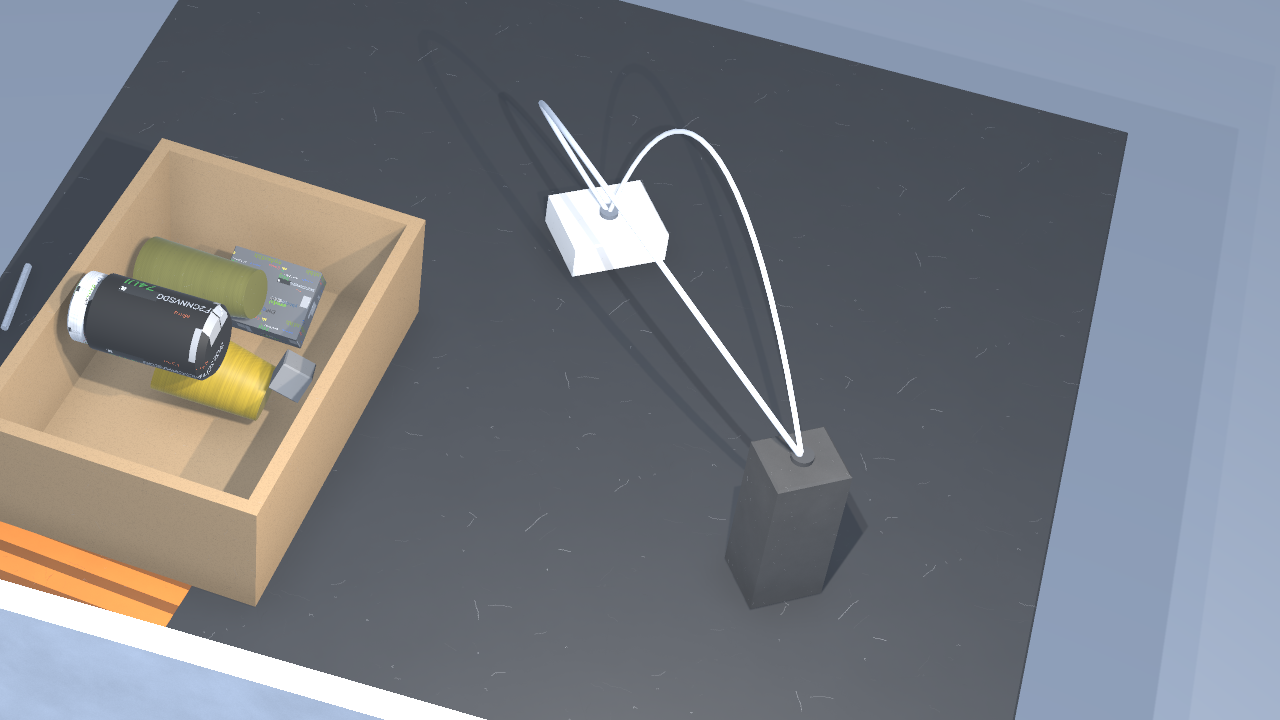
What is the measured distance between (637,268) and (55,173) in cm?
119.3

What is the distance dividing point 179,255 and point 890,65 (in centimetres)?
166.3

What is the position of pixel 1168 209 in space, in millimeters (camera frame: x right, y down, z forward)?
(745, -212, 3595)

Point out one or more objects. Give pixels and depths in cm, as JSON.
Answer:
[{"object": "box", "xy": [282, 298], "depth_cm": 233.9}]

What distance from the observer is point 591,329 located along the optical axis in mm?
2420

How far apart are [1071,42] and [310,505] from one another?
76.82 inches

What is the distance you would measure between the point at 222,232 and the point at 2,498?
14.53 inches

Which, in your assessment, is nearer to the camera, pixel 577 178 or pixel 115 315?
pixel 115 315

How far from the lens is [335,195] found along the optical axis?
7.642 ft

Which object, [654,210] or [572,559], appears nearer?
[572,559]

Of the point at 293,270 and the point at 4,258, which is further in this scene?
the point at 4,258

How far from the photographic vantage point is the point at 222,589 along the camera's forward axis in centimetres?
214.6

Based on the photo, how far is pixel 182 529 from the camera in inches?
82.91

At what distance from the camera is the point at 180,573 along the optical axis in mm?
2149

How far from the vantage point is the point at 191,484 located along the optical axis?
2.077 meters

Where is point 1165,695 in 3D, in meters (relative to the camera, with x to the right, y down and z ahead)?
(0.618, 0.395, 3.000)

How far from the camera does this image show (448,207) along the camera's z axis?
2511 mm

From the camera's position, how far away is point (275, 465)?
6.893ft
